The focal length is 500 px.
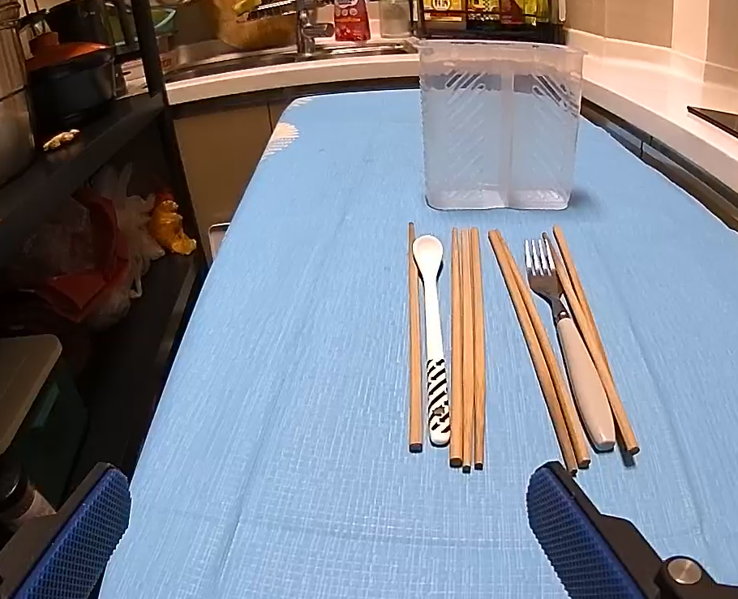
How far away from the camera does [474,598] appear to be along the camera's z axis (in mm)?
171

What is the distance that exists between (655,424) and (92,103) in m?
0.901

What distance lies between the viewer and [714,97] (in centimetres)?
76.2

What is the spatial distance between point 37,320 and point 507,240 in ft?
2.136

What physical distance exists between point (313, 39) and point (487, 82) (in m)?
1.106

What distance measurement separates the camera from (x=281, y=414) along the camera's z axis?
0.858 ft

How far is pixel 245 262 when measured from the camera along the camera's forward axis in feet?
1.305

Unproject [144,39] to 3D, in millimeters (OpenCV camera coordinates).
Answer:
(-431, -524, 818)

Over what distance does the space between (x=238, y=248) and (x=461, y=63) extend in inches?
9.85

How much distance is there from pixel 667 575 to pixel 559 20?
1.427 metres

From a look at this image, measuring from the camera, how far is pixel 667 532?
0.183 meters

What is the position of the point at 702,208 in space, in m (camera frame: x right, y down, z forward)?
(0.375, -0.105, 0.461)

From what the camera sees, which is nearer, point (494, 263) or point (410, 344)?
point (410, 344)

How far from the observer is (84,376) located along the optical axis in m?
0.739

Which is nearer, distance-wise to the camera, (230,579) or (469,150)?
(230,579)

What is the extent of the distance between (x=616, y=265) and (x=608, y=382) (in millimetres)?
149

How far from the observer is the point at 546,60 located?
0.381m

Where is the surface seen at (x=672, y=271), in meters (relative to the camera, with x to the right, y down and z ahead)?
(0.252, -0.026, 0.358)

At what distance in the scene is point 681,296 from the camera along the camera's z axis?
0.330m

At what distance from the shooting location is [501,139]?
0.425 m

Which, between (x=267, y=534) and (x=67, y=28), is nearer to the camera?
(x=267, y=534)

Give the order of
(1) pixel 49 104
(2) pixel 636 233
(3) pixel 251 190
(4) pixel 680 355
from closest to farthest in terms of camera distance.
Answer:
(4) pixel 680 355
(2) pixel 636 233
(3) pixel 251 190
(1) pixel 49 104

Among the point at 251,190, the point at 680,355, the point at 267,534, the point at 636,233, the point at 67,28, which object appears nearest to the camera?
the point at 267,534
